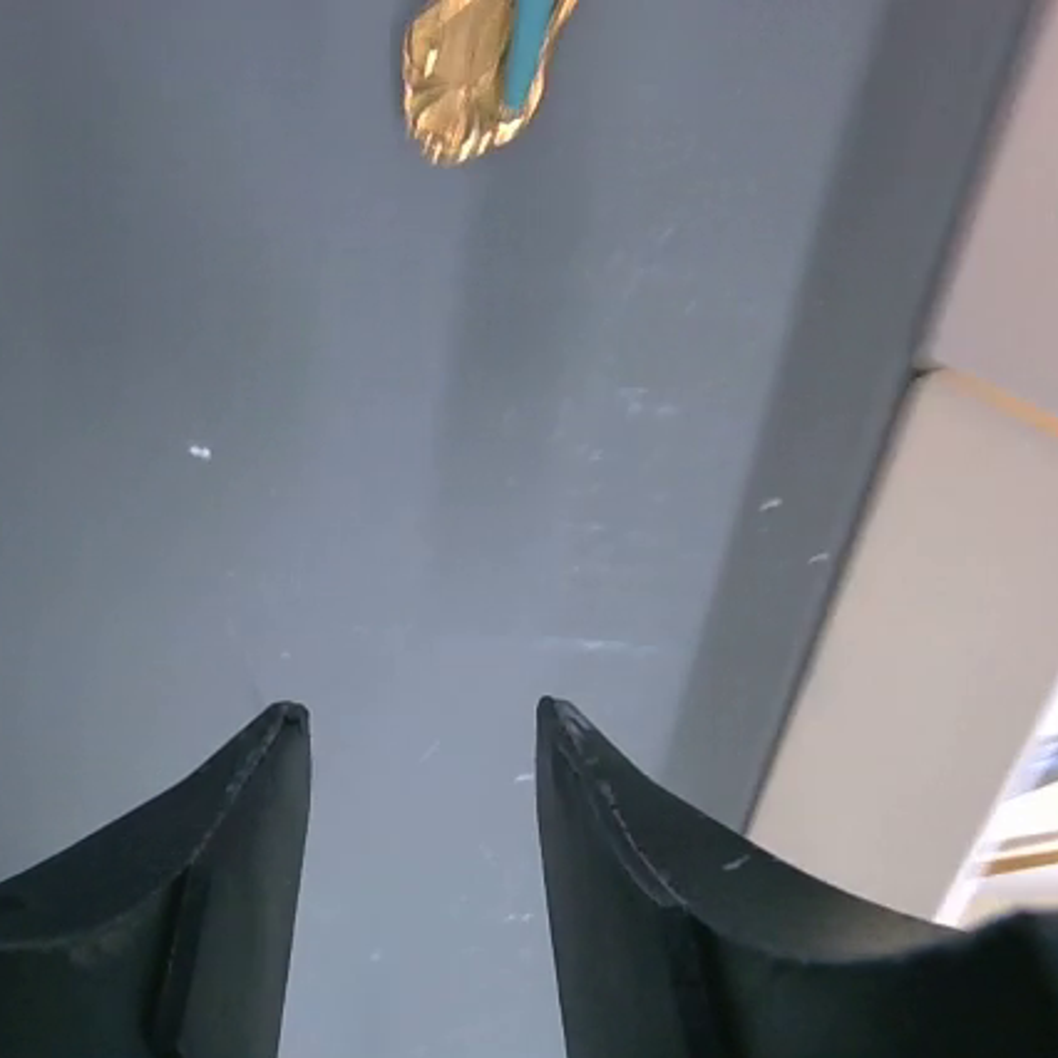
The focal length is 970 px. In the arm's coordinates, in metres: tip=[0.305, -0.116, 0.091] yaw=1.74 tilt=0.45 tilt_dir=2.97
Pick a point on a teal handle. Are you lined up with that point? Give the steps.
Teal handle: pixel (525, 43)
Where the gripper would land: (367, 536)
Error right in the picture ≈ 0.029 m
Error up in the picture ≈ 0.095 m
Picture right, in the arm's axes = (cos(yaw), sin(yaw)) = (cos(1.74), sin(1.74)) = (-0.168, 0.986)
Picture up, in the arm's axes = (-sin(yaw), cos(yaw)) = (-0.986, -0.168)
Move = error right × picture right + error up × picture up = 0.029 × (-0.168, 0.986) + 0.095 × (-0.986, -0.168) = (-0.099, 0.013) m
New position = tip + move = (0.305, -0.116) + (-0.099, 0.013) = (0.206, -0.103) m
Distance to move = √((-0.099)² + 0.013²) = 0.100 m
Lined up (within 0.02 m)? 0.100 ≥ 0.02, so no
